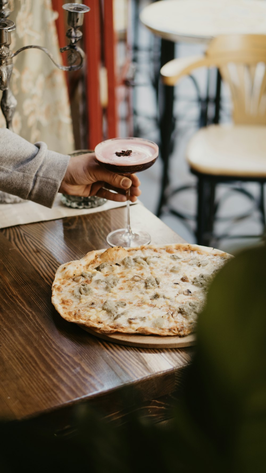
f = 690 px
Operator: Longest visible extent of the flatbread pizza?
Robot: 28.9 cm
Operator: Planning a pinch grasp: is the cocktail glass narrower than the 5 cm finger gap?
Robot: No
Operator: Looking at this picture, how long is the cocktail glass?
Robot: 19.8 cm
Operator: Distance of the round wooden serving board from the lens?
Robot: 100.3 cm
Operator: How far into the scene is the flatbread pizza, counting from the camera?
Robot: 109.5 cm
